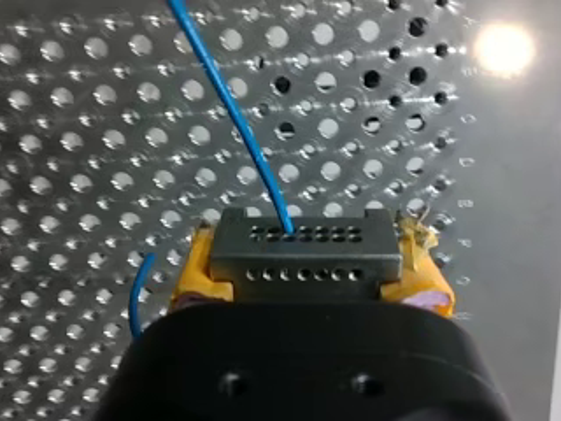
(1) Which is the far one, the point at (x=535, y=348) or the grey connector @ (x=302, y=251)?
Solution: point at (x=535, y=348)
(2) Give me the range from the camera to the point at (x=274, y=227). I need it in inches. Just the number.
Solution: 5.1
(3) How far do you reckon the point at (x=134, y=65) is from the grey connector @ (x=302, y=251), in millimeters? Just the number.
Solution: 158
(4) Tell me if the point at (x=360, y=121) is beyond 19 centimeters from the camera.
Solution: Yes.
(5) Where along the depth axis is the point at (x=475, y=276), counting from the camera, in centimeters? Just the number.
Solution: 26.4
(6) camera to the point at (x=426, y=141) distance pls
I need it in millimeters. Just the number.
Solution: 244
